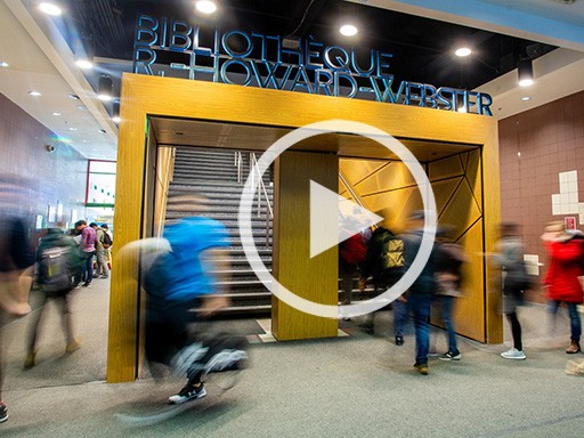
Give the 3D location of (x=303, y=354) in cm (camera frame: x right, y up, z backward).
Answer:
(14, -142, -434)

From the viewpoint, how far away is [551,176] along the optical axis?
22.4 ft

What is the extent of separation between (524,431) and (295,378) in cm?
185

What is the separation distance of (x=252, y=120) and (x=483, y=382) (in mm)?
3196

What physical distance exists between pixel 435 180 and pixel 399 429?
3699 mm

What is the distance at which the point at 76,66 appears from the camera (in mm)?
6819

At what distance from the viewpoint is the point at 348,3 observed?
5.60 meters

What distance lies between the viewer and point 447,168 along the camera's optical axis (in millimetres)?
5276

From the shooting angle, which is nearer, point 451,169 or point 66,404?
point 66,404

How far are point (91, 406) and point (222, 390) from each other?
93 centimetres

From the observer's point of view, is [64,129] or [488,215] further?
[64,129]

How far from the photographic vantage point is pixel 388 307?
6444mm

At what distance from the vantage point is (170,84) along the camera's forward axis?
3918 mm

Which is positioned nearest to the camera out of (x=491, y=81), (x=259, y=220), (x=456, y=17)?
(x=456, y=17)

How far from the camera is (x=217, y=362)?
2996 millimetres

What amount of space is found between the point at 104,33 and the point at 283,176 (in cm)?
355

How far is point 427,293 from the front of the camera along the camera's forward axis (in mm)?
3675

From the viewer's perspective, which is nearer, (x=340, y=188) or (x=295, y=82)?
(x=295, y=82)

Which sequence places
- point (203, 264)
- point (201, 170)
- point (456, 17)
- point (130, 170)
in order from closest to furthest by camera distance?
1. point (203, 264)
2. point (130, 170)
3. point (456, 17)
4. point (201, 170)

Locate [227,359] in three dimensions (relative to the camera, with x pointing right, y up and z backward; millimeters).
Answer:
(-444, -998, -2992)

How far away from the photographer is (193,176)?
1020 centimetres

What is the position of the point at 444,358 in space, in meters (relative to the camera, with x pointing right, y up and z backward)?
(1.56, -1.43, -4.07)

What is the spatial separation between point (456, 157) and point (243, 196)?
199 inches
